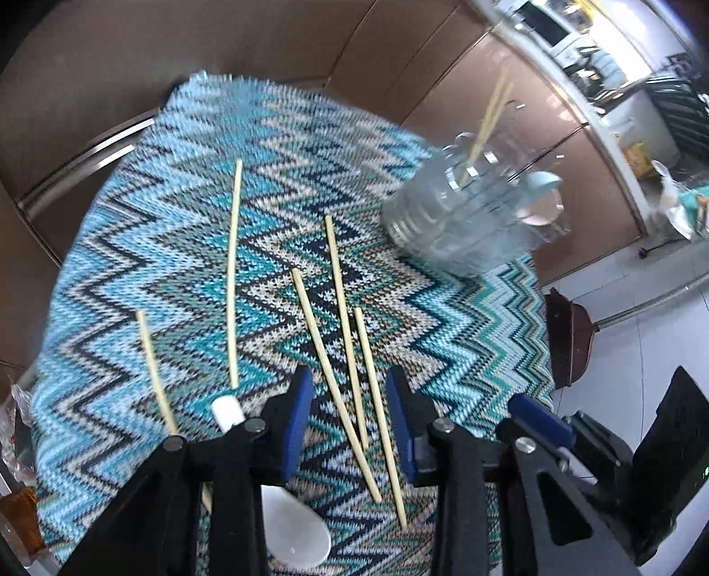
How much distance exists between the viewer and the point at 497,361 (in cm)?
28.4

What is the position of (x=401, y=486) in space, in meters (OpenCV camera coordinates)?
(0.039, 0.160, 0.182)

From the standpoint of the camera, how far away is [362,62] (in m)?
0.457

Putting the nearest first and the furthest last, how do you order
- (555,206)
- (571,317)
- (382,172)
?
(555,206), (382,172), (571,317)

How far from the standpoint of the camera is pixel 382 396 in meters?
0.206

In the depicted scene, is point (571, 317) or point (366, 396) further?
point (571, 317)

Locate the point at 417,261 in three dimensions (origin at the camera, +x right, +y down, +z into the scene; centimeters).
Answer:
(6.3, -2.7, 27.5)

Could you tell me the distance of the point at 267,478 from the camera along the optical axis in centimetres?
6.0

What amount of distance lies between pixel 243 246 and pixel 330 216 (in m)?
0.082

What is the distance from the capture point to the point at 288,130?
264mm

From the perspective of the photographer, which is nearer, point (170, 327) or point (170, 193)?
point (170, 327)

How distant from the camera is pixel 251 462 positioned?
0.060 meters

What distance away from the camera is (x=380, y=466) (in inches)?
7.19

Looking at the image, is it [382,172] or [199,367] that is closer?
[199,367]

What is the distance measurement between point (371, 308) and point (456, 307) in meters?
0.108

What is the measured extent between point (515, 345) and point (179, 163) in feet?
1.401

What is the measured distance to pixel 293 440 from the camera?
7.5cm

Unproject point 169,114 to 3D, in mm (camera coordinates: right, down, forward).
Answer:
(-193, -187, 203)

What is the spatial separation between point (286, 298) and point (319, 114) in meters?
0.242

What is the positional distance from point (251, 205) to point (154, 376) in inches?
5.98

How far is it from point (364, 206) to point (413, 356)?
15.1cm

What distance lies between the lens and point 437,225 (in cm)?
22.4

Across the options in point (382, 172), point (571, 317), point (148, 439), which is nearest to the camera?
point (148, 439)
